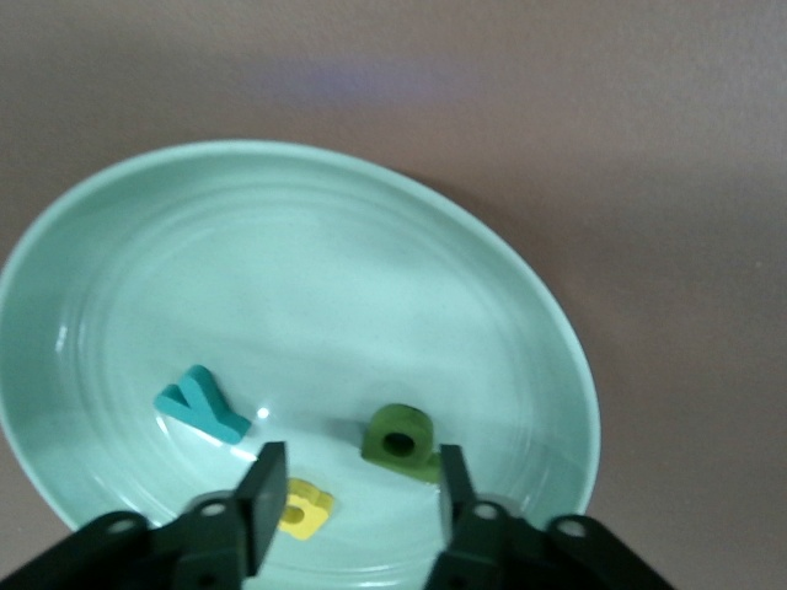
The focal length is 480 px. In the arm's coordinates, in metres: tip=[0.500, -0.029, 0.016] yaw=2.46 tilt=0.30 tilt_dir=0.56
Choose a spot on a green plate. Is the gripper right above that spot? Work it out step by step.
Green plate: at (308, 284)
Where the gripper would land: (368, 454)
Gap right in the picture ≈ -0.018 m
Gap up in the picture ≈ 0.062 m
Picture right, in the arm's axes = (cos(yaw), sin(yaw)) = (cos(2.46), sin(2.46)) = (-0.777, 0.630)
Picture up, in the arm's axes = (-sin(yaw), cos(yaw)) = (-0.630, -0.777)
Move = gap right × picture right + gap up × picture up = -0.018 × (-0.777, 0.630) + 0.062 × (-0.630, -0.777) = (-0.025, -0.060) m
Goal = tip + move = (0.500, -0.029) + (-0.025, -0.060) = (0.475, -0.089) m
Distance to move = √((-0.025)² + (-0.060)²) = 0.065 m
Lined up (within 0.02 m)? 0.065 ≥ 0.02, so no
